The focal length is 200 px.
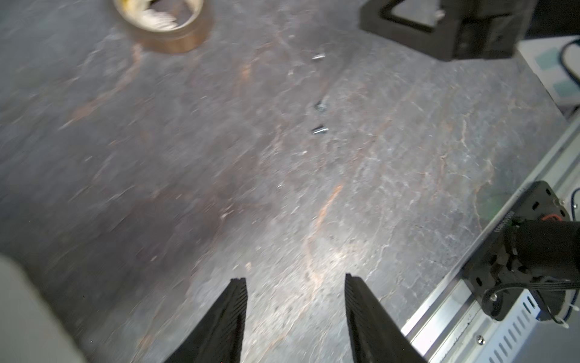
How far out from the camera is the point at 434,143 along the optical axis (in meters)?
0.28

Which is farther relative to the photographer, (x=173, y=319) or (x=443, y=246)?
(x=443, y=246)

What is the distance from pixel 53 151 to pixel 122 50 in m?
0.11

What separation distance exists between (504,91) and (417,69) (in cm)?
16.1

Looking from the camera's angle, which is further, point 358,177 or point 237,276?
point 358,177

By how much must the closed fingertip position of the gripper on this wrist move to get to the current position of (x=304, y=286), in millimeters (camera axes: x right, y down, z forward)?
(13, 57, 118)

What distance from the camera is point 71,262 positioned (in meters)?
0.18

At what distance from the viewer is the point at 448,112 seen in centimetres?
28.9

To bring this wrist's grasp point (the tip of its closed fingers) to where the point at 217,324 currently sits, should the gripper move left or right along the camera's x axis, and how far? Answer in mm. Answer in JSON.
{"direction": "left", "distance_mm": 25}

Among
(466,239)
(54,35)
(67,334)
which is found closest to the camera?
(67,334)

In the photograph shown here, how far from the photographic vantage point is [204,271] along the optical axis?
7.72 inches

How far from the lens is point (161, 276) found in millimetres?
188

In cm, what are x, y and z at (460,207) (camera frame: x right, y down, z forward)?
(22.3, 3.8, 26.8)

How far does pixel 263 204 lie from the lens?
21.7 centimetres

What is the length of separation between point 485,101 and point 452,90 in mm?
60

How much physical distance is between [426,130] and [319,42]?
0.18m

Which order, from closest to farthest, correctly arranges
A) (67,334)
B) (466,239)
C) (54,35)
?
(67,334) < (54,35) < (466,239)

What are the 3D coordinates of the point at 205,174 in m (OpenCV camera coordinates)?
(-0.090, -0.003, 0.210)

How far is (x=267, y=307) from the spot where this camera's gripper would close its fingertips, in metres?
0.13

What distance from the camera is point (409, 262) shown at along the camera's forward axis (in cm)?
24.1

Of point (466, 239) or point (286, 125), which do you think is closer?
point (286, 125)

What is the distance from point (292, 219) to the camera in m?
0.22

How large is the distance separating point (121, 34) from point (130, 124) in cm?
9.3

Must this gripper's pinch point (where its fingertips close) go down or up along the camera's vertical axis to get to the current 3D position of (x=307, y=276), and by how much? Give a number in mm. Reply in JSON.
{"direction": "down", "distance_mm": 49}

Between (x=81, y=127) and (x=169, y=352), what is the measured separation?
212 millimetres

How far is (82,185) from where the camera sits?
186 mm

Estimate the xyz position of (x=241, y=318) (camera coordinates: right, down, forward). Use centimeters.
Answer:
(-2.2, 5.8, 8.8)
